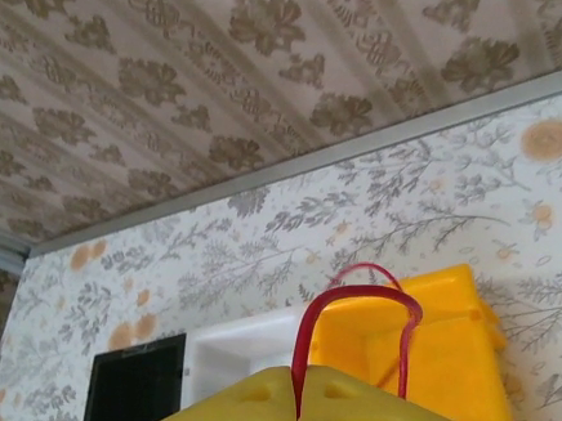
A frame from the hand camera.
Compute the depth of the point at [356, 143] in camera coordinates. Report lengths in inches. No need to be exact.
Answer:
about 21 in
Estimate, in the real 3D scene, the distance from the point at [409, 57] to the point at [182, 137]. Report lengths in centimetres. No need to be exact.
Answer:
about 27 cm
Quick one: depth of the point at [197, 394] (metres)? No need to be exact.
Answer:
about 0.41 m
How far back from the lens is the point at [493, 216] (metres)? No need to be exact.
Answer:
about 0.40 m
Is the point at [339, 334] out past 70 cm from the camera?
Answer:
no
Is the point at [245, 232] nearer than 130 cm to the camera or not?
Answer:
yes
